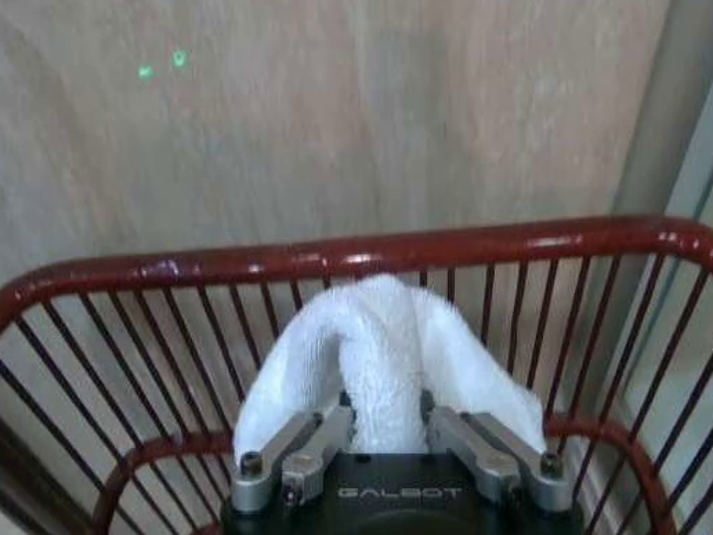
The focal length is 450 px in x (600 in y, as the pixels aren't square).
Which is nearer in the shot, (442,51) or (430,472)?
(430,472)

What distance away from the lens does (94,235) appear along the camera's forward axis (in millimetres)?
308

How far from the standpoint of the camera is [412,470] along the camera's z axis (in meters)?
0.150

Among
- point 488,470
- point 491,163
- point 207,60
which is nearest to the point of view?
point 488,470

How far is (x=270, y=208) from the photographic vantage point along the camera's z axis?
313mm

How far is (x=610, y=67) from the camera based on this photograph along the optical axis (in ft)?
0.924

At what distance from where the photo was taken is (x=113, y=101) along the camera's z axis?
259 millimetres

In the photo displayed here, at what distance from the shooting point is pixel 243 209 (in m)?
0.311

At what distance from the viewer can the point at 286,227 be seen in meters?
0.324

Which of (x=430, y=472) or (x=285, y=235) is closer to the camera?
(x=430, y=472)

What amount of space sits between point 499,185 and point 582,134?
6.0 centimetres

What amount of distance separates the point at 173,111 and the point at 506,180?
22.5 centimetres

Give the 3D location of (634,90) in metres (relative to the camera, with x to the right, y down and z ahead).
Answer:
(0.177, -0.084, 0.280)

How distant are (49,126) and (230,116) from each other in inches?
4.04

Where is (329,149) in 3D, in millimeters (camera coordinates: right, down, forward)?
(-17, -58, 294)

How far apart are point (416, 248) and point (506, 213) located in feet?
0.409

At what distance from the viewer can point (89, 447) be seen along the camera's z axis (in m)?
0.437
